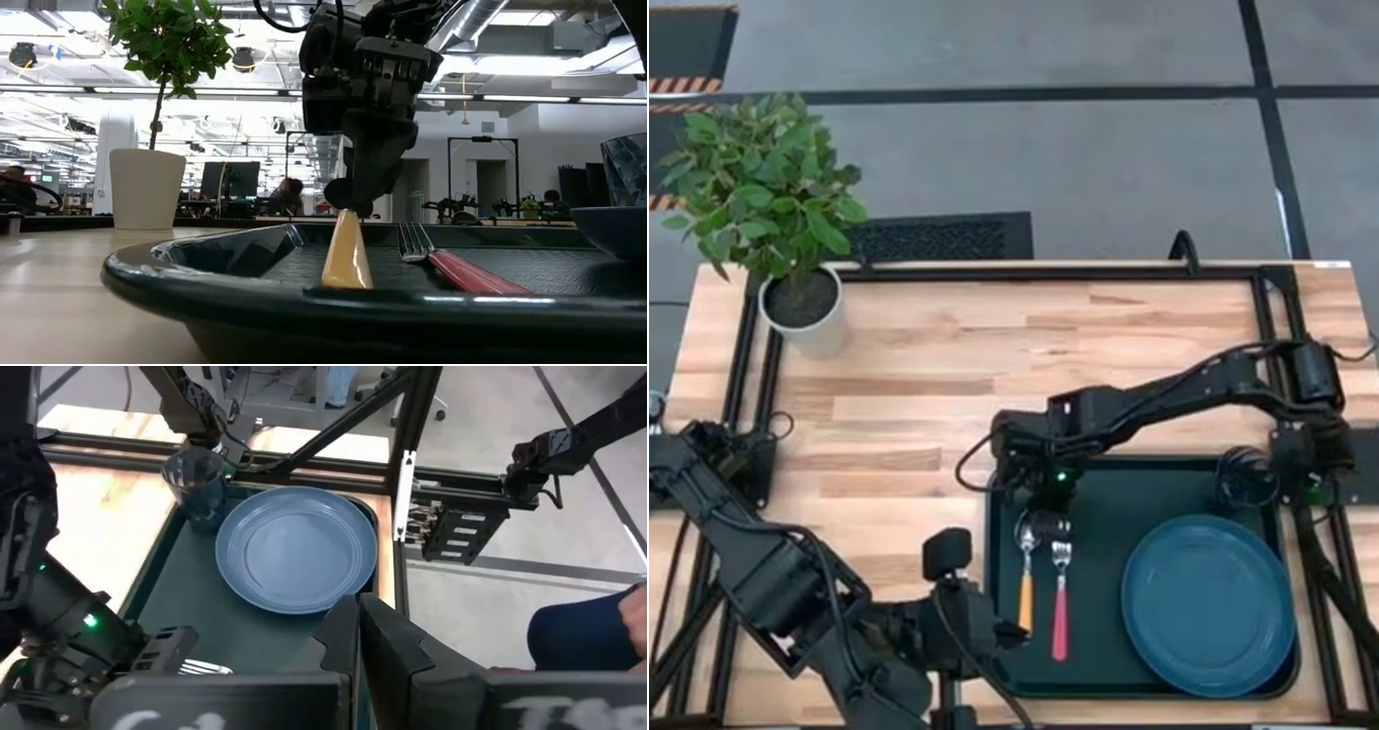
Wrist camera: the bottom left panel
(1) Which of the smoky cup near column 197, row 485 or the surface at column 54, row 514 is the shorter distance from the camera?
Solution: surface at column 54, row 514
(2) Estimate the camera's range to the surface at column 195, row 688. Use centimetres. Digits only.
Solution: 3.5
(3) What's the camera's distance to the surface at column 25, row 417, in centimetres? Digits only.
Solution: 22.5
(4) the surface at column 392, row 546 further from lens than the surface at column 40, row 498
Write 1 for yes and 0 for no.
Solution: 1
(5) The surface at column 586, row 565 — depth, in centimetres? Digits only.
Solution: 164.8
